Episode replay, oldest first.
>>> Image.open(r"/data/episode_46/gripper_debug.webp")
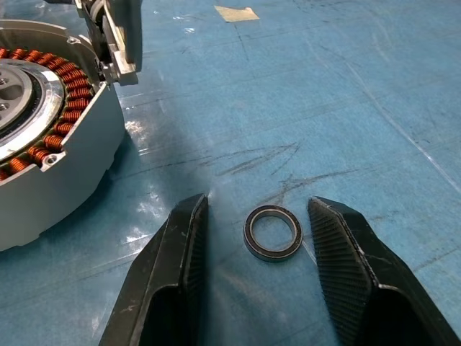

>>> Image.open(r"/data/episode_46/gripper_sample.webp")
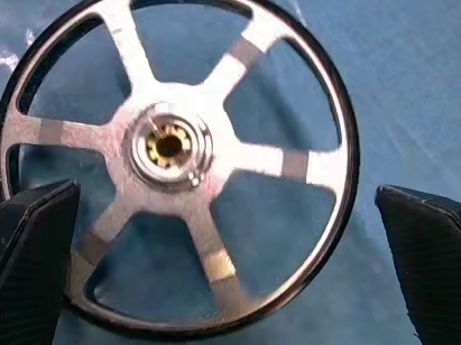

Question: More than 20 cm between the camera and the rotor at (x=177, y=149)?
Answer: No.

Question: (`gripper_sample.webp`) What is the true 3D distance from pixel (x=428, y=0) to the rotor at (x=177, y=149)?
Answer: 12.9 cm.

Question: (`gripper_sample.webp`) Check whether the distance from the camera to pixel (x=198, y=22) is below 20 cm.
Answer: Yes.

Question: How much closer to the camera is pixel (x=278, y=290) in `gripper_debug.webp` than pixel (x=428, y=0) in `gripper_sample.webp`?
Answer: 8.1 cm.

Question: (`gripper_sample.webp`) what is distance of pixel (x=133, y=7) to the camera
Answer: 10.1 cm.

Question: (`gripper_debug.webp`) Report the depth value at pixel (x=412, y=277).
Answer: 6.2 cm.

